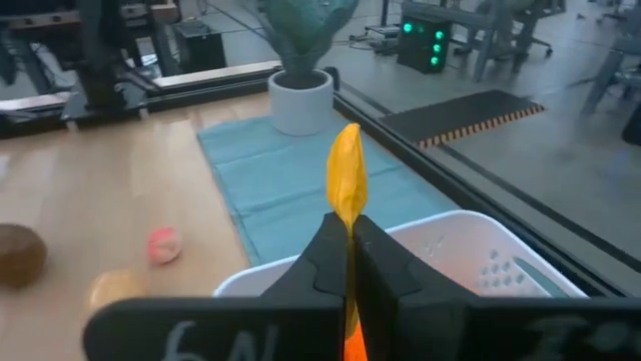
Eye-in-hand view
What depth does the camera see the spot at pixel (113, 257) at? 0.32 metres.
How much more distant than the spot at pixel (604, 167) is the spot at pixel (462, 36)? 1.38 metres.
Estimate the camera's range to the spot at pixel (428, 115). 2.44 metres.
Report the depth value at the spot at pixel (364, 192). 0.11 metres.
Along the optical axis, what's the offset from the spot at pixel (392, 192) to the spot at pixel (592, 243)? 1.01 metres.
Not the pixel distance, the real one: how far is the spot at pixel (392, 192) from the spot at pixel (462, 36)? 3.47 metres.
